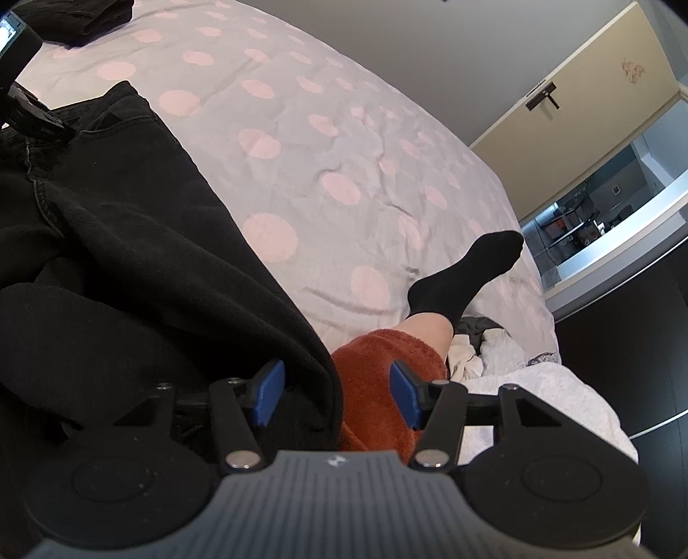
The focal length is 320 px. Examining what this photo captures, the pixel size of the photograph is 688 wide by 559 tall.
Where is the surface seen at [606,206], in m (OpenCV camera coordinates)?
(3.256, -1.010, 2.852)

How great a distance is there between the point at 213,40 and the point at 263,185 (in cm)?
46.6

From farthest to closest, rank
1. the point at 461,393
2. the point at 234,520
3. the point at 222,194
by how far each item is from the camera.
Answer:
the point at 222,194 → the point at 461,393 → the point at 234,520

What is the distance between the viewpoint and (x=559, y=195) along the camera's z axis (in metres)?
1.851

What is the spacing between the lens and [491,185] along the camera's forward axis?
1.021 m

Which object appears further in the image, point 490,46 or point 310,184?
point 490,46

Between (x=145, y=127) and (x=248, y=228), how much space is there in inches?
6.91

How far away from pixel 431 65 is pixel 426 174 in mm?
1283

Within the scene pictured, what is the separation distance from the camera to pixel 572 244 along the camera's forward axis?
10.544 feet

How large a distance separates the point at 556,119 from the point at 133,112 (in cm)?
211.4

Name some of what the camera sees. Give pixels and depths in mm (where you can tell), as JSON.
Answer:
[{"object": "rust-coloured garment", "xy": [379, 387]}, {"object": "jeans", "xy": [129, 241]}, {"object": "cover", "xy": [323, 129], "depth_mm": 536}, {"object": "black sock", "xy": [469, 271]}]

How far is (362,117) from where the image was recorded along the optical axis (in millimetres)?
669

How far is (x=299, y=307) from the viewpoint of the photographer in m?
0.330

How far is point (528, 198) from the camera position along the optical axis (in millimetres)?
1917

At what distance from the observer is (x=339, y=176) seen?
487 millimetres

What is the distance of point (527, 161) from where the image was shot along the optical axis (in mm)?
1705

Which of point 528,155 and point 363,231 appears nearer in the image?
point 363,231

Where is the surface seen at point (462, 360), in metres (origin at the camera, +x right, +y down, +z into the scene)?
(0.161, 0.095, 0.399)
